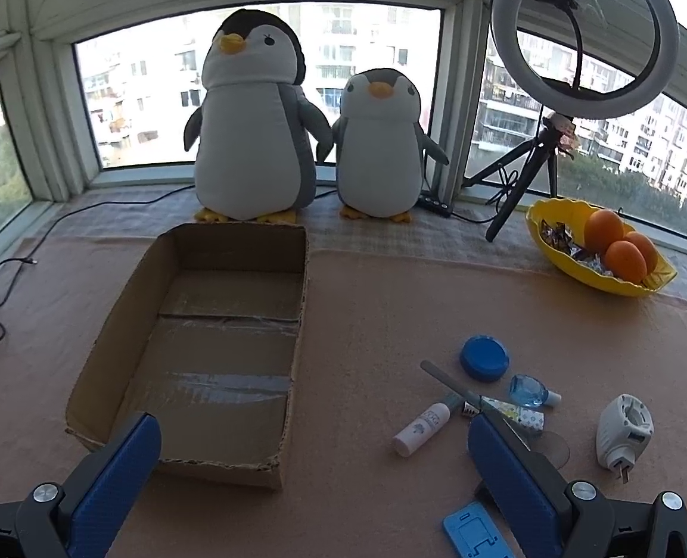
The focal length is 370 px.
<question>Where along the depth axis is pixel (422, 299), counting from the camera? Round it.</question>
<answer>0.41 m.</answer>
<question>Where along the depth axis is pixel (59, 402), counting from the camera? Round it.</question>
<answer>0.27 m.</answer>
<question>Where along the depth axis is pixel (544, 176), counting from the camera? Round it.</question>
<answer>0.57 m.</answer>
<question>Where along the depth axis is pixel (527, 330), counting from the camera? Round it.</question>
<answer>0.38 m.</answer>
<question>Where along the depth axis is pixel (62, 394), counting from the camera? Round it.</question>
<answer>0.28 m.</answer>
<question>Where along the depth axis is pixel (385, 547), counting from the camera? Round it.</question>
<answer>0.21 m.</answer>
